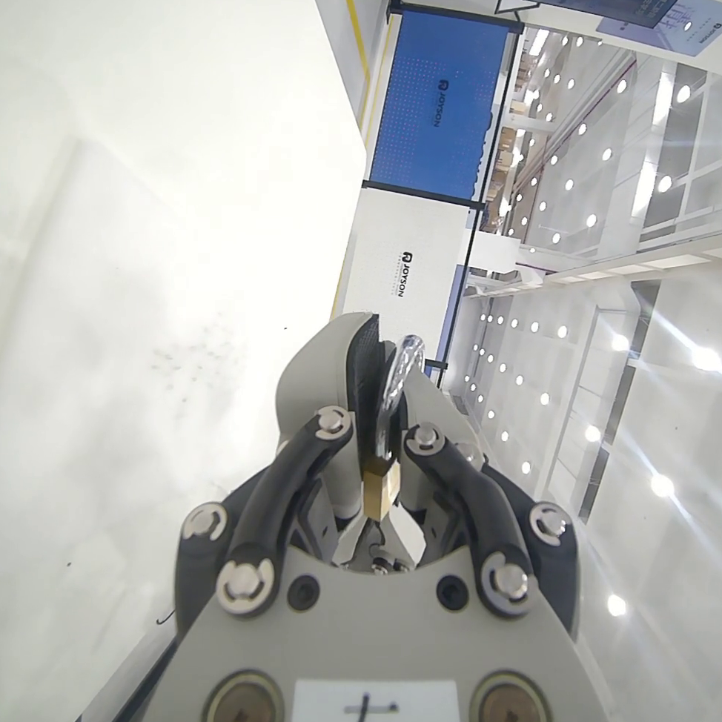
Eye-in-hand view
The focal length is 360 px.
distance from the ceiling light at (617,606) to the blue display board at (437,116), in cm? 545.6 cm
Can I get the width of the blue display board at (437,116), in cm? 83.2 cm
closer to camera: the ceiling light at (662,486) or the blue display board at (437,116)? the blue display board
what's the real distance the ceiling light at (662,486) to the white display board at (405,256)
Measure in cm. 374.7 cm
